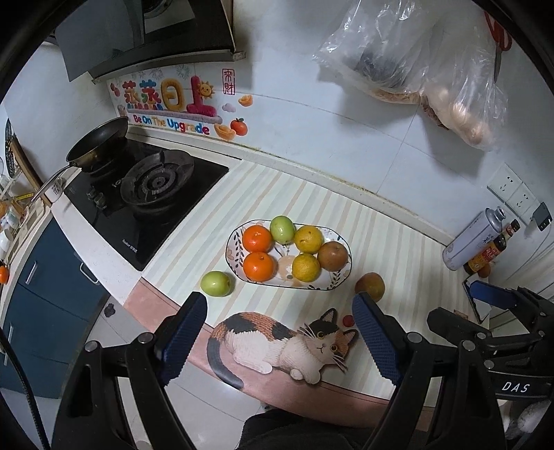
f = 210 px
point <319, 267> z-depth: 16.4 inches
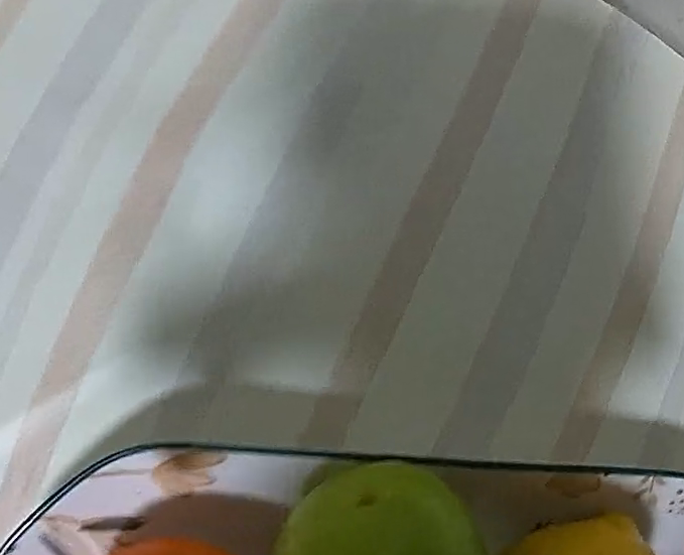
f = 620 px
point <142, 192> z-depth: 7.4 inches
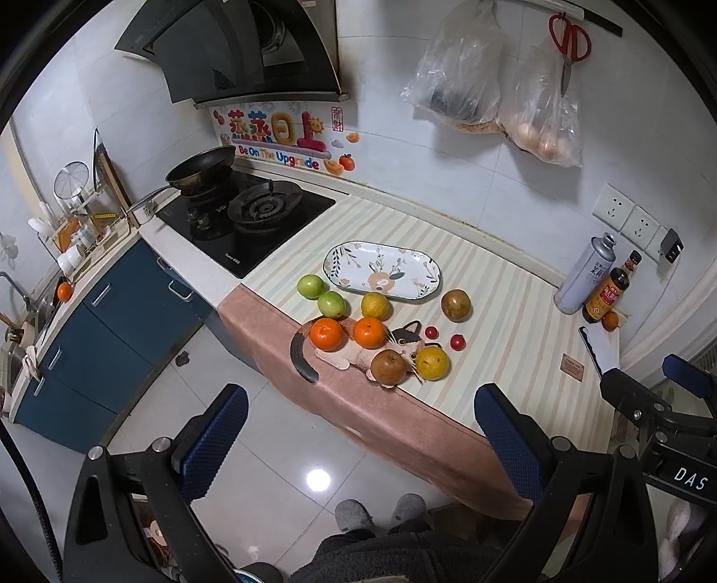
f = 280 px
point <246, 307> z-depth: 24.3 inches
